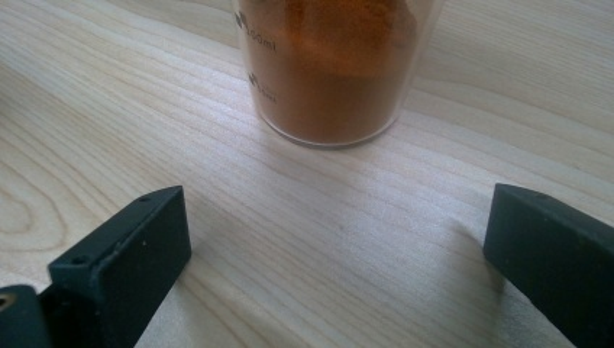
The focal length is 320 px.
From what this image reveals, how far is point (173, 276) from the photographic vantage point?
67mm

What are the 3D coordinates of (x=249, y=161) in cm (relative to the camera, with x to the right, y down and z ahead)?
(-1.8, -0.4, 9.8)

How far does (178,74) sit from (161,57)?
1.2cm

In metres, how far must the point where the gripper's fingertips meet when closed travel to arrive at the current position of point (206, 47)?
0.074

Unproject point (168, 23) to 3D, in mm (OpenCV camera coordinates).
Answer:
(-57, -62, 129)

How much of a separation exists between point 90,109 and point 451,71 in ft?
0.426

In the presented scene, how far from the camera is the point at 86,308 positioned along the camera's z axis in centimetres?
4.6

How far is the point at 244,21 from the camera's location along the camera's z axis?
70mm

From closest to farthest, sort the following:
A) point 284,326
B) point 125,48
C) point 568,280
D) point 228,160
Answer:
point 568,280 → point 284,326 → point 228,160 → point 125,48

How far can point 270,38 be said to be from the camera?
0.225 feet

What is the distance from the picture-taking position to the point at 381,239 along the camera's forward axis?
8.7 centimetres

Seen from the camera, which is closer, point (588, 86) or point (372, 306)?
point (372, 306)

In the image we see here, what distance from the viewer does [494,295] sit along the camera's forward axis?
0.264ft

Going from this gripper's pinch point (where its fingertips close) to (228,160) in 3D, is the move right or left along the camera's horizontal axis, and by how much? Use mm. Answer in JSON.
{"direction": "left", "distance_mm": 33}

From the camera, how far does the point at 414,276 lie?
8.3cm

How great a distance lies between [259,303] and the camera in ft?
0.260

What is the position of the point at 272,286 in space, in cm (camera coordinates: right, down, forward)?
(-0.9, 2.9, 8.1)

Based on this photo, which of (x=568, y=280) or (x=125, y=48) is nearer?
(x=568, y=280)

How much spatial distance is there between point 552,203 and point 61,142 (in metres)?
0.136

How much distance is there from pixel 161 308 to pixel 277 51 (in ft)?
0.224

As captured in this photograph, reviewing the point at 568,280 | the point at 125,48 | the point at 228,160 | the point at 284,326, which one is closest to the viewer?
the point at 568,280

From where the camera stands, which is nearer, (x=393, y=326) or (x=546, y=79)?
(x=393, y=326)

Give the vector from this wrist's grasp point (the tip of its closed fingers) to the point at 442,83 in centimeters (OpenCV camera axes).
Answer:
(4.1, -3.9, 0.2)

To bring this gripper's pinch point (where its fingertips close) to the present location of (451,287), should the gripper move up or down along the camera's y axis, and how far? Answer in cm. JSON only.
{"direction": "down", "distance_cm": 2.3}

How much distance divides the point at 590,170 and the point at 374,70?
81 mm

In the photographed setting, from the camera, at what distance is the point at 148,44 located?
0.123 meters

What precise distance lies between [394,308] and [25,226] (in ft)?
0.341
